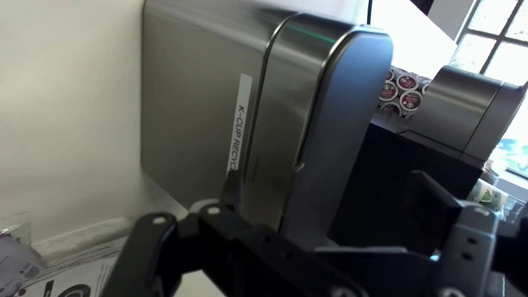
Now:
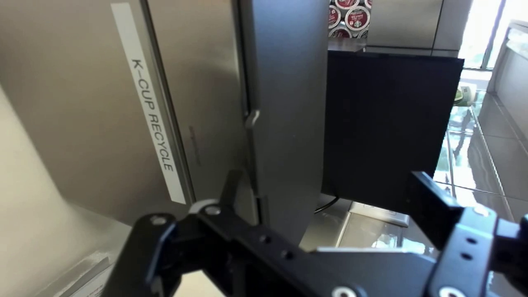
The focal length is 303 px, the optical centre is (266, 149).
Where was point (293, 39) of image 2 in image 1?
[341, 125]
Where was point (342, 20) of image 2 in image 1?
[397, 98]
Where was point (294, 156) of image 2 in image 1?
[316, 199]
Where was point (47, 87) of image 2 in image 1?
[173, 96]
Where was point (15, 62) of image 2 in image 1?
[160, 74]
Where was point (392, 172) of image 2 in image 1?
[396, 242]
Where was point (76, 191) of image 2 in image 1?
[154, 166]
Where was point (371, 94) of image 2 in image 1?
[398, 171]
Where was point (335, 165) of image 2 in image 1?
[349, 219]
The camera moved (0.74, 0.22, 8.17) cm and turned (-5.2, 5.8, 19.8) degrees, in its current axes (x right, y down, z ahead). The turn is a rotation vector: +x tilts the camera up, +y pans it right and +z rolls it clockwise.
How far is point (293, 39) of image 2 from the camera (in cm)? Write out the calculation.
Same point in image 1: (341, 125)
Lens distortion: small
Corrected for the turn = (341, 125) rotated by (5.2, -5.8, -19.8) degrees = (293, 79)
Parallax in y = 79 - 39 = 40 px
Pixels from centre = 79 - 149 = -70 px
Depth = (focal length * move down - pixels from centre * move ahead) / parallax = (303 * 0.22 - (-70) * 8.17) / 40 = (66.66 - (-571.9)) / 40 = 638.56 / 40 = 16.0 cm
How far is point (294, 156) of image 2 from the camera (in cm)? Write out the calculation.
Same point in image 1: (316, 199)
Lens distortion: small
Corrected for the turn = (316, 199) rotated by (5.2, -5.8, -19.8) degrees = (294, 157)
Parallax in y = 157 - 156 = 1 px, too small to triangulate
Estimated depth ~ 19.9 cm
